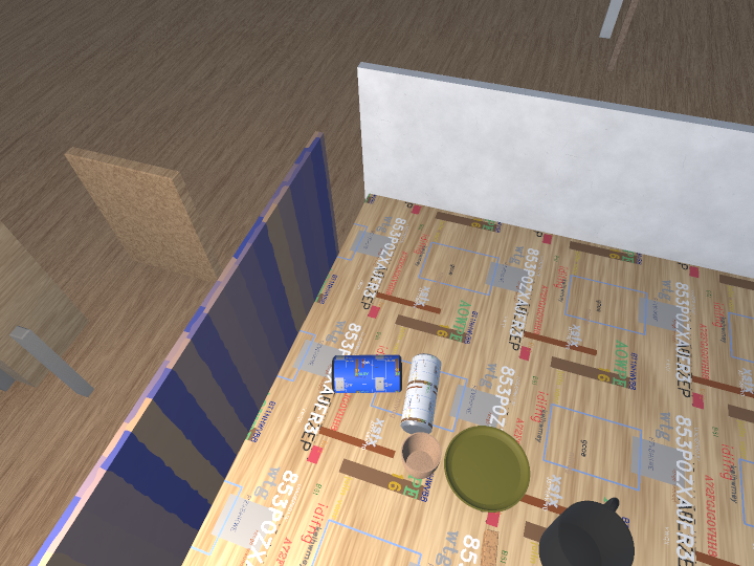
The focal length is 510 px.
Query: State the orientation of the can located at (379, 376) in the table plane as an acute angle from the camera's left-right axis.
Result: About 0°
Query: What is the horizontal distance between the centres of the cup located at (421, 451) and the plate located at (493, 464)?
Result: About 11 centimeters
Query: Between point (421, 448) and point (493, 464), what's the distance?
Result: About 12 centimeters
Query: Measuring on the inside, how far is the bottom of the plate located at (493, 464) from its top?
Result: About 1 centimeter
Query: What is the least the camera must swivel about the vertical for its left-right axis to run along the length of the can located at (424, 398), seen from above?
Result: About 79°
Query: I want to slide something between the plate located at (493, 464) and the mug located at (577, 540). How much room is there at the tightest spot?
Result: About 5 centimeters
